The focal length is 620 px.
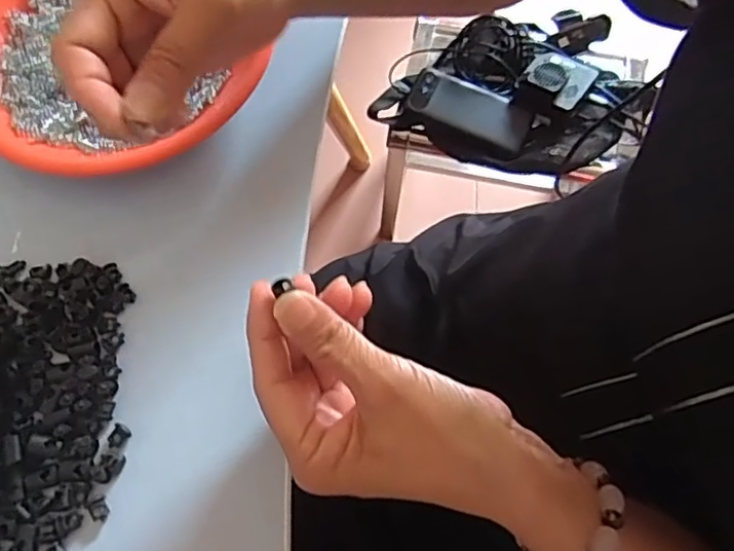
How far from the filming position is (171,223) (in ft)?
1.128

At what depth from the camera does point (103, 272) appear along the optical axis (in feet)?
1.079

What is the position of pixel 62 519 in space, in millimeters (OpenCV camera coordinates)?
(-143, 114, 284)

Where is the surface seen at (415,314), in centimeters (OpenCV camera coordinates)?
(3.6, 2.9, 48.3)

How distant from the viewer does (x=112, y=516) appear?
0.289 meters

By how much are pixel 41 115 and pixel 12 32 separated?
0.071 m

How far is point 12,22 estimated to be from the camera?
0.379 meters

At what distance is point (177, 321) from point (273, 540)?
0.393 feet

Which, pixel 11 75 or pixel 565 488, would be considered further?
pixel 11 75

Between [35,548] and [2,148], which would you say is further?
[2,148]

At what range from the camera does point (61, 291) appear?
1.067ft

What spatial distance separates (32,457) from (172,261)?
0.119m

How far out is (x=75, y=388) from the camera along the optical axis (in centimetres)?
30.4

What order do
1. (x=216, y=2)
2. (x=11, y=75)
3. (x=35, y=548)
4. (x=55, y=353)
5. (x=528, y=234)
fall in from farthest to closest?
(x=528, y=234), (x=11, y=75), (x=55, y=353), (x=35, y=548), (x=216, y=2)

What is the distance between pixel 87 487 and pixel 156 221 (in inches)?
5.61

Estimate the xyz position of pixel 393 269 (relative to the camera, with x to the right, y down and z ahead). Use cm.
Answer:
(2.1, -0.5, 51.6)

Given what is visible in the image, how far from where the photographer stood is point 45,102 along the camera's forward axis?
14.23 inches

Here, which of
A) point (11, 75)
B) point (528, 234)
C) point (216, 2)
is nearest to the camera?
point (216, 2)

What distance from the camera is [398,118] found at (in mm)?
796

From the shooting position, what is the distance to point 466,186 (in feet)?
3.376

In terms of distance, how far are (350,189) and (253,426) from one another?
32.56 inches

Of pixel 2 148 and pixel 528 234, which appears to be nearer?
pixel 2 148

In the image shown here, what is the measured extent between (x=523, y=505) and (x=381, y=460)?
0.059 meters
